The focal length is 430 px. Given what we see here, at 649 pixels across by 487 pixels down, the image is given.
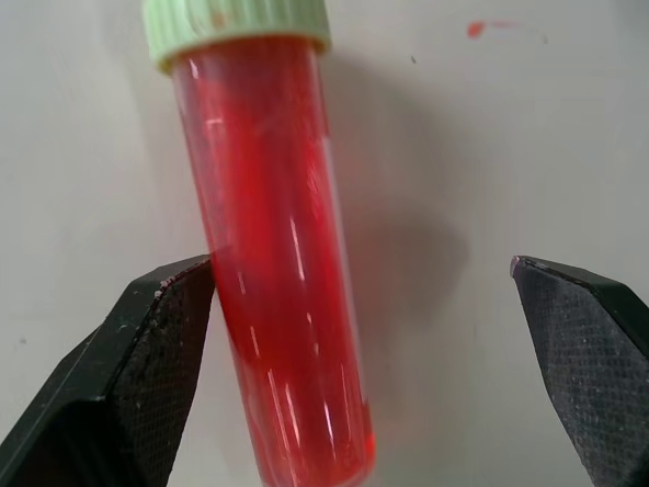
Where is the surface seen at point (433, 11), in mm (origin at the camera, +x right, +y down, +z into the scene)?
(29, -61, 112)

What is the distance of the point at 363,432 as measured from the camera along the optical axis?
10.6 centimetres

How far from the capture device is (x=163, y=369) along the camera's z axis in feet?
0.232

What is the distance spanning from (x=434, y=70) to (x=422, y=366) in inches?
3.20

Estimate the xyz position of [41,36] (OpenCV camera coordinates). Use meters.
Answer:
(-0.067, -0.049, 0.100)

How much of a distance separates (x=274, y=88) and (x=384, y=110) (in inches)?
1.59

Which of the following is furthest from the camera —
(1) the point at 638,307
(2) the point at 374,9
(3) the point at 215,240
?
(2) the point at 374,9

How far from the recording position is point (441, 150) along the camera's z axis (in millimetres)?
117

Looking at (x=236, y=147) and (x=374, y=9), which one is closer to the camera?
(x=236, y=147)

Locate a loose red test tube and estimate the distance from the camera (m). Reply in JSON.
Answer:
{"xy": [276, 249], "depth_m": 0.085}

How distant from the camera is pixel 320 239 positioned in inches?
3.51

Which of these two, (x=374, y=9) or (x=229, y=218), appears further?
(x=374, y=9)

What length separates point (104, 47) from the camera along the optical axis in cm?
10.2

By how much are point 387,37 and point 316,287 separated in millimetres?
69

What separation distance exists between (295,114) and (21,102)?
70mm

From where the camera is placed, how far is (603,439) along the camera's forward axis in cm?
6.9

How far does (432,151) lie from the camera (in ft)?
0.382

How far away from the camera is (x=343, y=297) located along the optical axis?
0.320 ft
